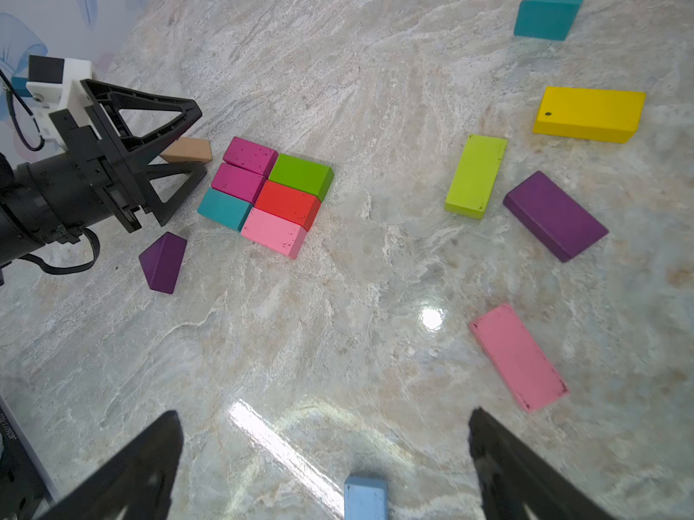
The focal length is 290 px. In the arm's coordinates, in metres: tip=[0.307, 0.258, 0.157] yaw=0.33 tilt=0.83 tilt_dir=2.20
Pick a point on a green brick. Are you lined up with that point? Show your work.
Green brick: pixel (480, 162)
Where the gripper would land if it went straight down: (387, 390)
Gap right in the picture: about 0.085 m
Gap up in the picture: about 0.161 m
Picture right, in the arm's axes = (cos(yaw), sin(yaw)) = (cos(0.33), sin(0.33)) = (0.946, 0.324)
Picture up, in the arm's axes = (-sin(yaw), cos(yaw)) = (-0.324, 0.946)
Move = gap right * picture right + gap up * picture up = 0.085 * (0.946, 0.324) + 0.161 * (-0.324, 0.946) = (0.028, 0.180) m
New position = tip + move = (0.307, 0.258) + (0.028, 0.180) = (0.335, 0.438) m
Length of the move = sqrt(0.028^2 + 0.180^2) = 0.182 m
Lined up (within 0.02 m)? 0.182 >= 0.02, so no
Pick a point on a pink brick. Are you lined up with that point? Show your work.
Pink brick: pixel (529, 374)
Where the gripper would land if it went straight down: (387, 390)
Gap right in the picture: about 0.094 m
Gap up in the picture: about 0.013 m
Picture right, in the arm's axes = (cos(yaw), sin(yaw)) = (cos(0.33), sin(0.33)) = (0.946, 0.324)
Picture up, in the arm's axes = (-sin(yaw), cos(yaw)) = (-0.324, 0.946)
Move = gap right * picture right + gap up * picture up = 0.094 * (0.946, 0.324) + 0.013 * (-0.324, 0.946) = (0.085, 0.043) m
New position = tip + move = (0.307, 0.258) + (0.085, 0.043) = (0.392, 0.301) m
Length of the move = sqrt(0.085^2 + 0.043^2) = 0.095 m
Lined up (within 0.02 m)? 0.095 >= 0.02, so no
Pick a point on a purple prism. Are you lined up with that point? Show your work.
Purple prism: pixel (558, 221)
Where the gripper would land if it went straight down: (387, 390)
Gap right in the picture: about 0.128 m
Gap up in the picture: about 0.108 m
Picture right, in the arm's axes = (cos(yaw), sin(yaw)) = (cos(0.33), sin(0.33)) = (0.946, 0.324)
Picture up, in the arm's axes = (-sin(yaw), cos(yaw)) = (-0.324, 0.946)
Move = gap right * picture right + gap up * picture up = 0.128 * (0.946, 0.324) + 0.108 * (-0.324, 0.946) = (0.086, 0.144) m
New position = tip + move = (0.307, 0.258) + (0.086, 0.144) = (0.393, 0.402) m
Length of the move = sqrt(0.086^2 + 0.144^2) = 0.168 m
Lined up (within 0.02 m)? 0.168 >= 0.02, so no
